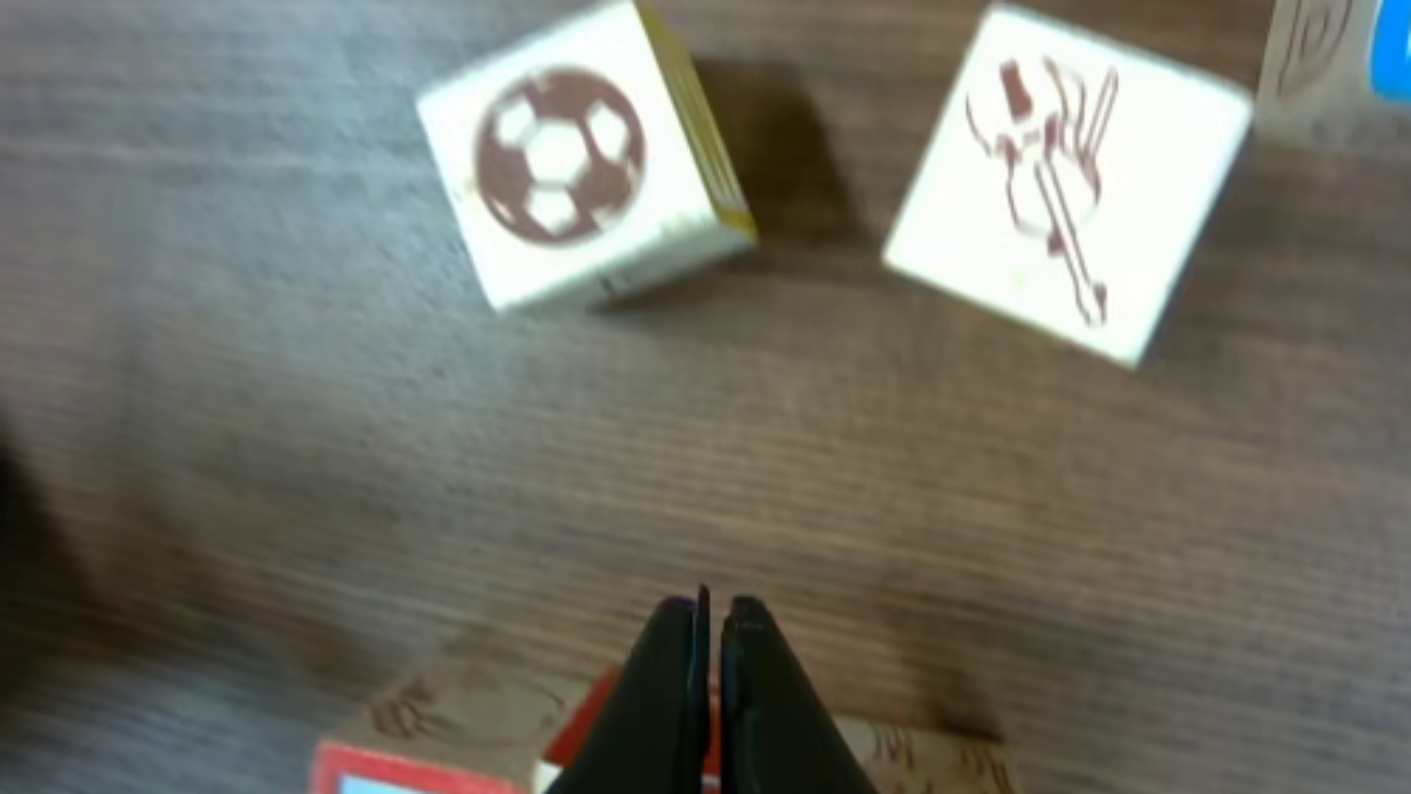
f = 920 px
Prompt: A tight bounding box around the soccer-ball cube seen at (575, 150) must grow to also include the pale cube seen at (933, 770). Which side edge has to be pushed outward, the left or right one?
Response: Right

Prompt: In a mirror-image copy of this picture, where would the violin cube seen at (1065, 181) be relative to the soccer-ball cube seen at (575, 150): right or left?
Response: Left

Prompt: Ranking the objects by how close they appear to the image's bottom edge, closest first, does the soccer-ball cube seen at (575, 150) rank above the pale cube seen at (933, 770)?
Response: No

